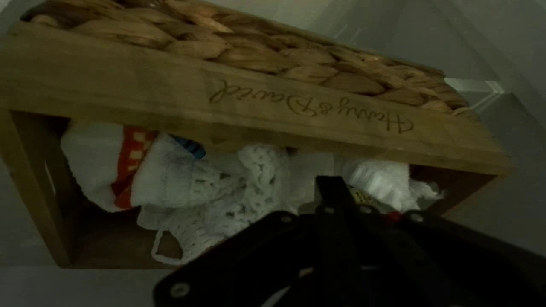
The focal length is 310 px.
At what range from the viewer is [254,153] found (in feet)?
0.60

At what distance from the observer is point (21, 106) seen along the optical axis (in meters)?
0.12

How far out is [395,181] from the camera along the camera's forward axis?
18.8 centimetres

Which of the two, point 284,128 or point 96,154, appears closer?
point 284,128

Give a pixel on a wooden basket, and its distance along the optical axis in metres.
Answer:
(128,70), 0.143 metres

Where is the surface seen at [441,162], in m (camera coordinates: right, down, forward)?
(0.103, 0.004, 0.194)

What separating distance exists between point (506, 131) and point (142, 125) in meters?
0.37

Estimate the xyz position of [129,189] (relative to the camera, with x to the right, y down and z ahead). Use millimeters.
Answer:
(-96, 23, 206)

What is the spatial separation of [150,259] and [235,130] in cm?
18.1

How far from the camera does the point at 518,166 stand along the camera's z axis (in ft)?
1.08

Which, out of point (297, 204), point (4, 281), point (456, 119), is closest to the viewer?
point (456, 119)

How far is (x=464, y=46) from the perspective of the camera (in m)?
0.39

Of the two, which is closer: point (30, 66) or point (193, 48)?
point (30, 66)

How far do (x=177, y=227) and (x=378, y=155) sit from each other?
0.617 feet

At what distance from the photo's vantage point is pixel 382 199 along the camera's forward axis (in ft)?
0.59

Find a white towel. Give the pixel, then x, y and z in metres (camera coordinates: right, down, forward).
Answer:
(98, 166), at (-0.110, 0.007, 0.195)

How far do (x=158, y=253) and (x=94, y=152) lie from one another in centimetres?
12.1

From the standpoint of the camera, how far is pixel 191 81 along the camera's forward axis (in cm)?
15.3

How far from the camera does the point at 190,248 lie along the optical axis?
27.5 cm
